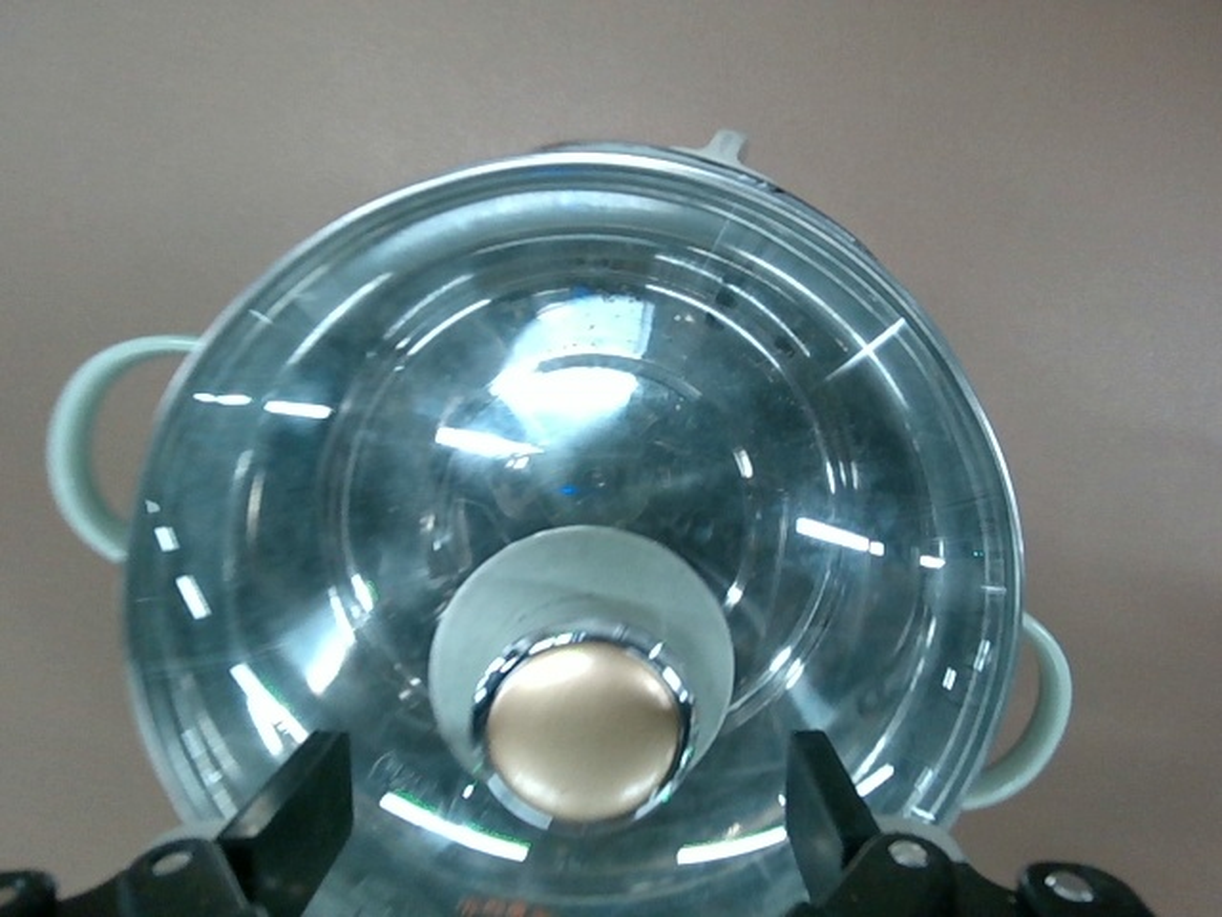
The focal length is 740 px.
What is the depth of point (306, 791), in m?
0.13
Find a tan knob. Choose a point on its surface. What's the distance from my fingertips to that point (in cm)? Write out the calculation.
Where the fingertips would meet: at (570, 746), depth ≈ 16.4 cm
Tan knob: at (583, 723), depth ≈ 14.0 cm
Forward = object depth - fingertip depth = 14.0 - 16.4 = -2.4 cm
Right of the fingertips ≈ 0.4 cm
Down from the fingertips ≈ -1.4 cm
Straight-line distance = sqrt(forward^2 + right^2 + down^2) = sqrt((-2.4)^2 + 0.4^2 + (-1.4)^2) = 2.8 cm
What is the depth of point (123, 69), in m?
0.30
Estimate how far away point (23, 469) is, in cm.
32.6
